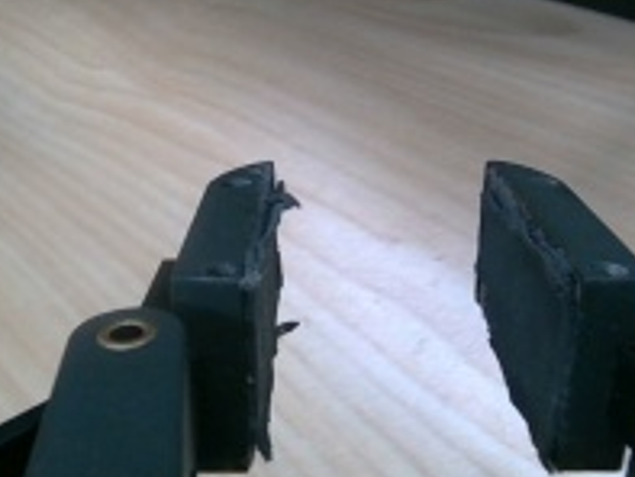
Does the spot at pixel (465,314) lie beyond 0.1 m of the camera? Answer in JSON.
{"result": true}

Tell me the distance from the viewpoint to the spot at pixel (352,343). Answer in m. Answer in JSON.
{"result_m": 0.192}

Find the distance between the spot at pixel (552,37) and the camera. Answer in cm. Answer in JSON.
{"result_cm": 22.5}

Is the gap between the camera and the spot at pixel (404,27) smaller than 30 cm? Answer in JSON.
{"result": true}

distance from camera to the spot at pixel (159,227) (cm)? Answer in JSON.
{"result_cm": 23.3}

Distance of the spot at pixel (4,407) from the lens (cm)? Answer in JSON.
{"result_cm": 21.5}

